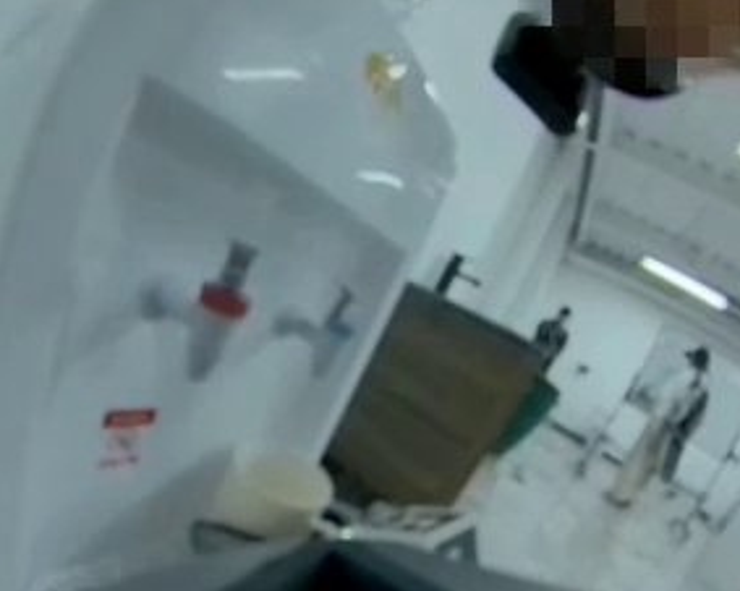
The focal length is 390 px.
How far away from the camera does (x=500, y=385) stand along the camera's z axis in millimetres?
956

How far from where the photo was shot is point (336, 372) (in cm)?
33.9

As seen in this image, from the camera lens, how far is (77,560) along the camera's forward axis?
0.604ft

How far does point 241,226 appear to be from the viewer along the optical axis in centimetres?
21.4

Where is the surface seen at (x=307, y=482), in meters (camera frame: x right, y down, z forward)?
(-0.049, 0.149, 0.288)

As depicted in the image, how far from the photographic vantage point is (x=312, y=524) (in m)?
0.262

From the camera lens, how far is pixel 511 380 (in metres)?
0.946

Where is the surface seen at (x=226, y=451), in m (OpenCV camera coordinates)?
(-0.113, 0.122, 0.283)

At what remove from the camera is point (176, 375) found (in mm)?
217

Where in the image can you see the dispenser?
(223, 252)

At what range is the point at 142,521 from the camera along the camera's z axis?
22.8 cm
